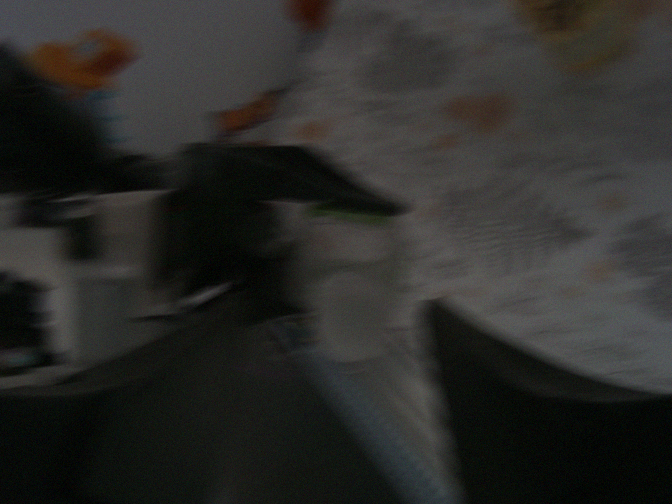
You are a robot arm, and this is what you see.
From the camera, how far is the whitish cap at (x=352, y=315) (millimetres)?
159

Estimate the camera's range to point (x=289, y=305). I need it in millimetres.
239

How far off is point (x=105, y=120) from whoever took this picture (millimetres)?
613

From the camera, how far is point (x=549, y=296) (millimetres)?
367

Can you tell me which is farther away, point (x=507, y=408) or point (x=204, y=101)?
point (x=204, y=101)

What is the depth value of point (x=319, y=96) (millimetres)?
648

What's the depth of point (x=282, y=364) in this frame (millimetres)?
620

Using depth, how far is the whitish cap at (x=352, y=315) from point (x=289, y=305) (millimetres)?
87

